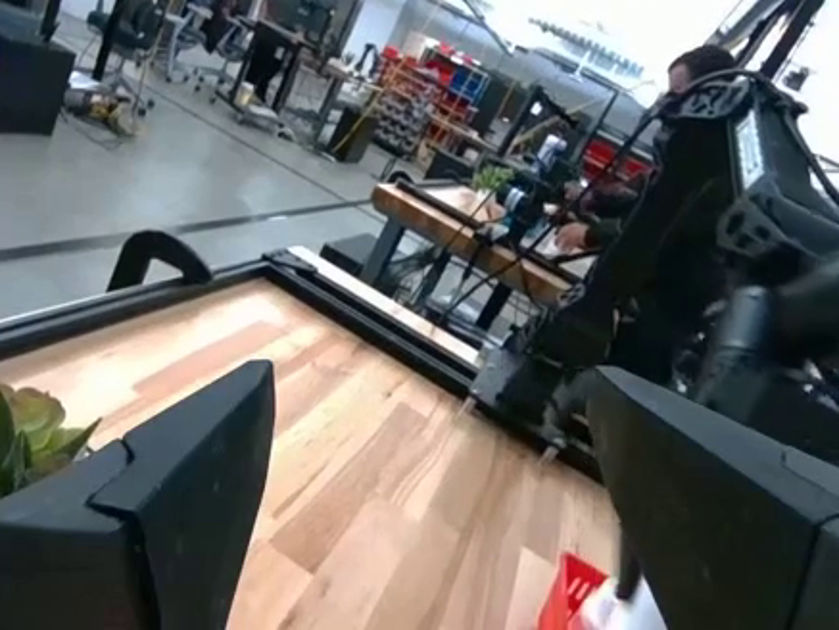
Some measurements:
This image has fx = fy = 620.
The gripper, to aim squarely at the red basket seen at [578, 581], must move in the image down.
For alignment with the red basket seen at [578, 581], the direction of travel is right.
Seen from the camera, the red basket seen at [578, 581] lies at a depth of forty-five centimetres.
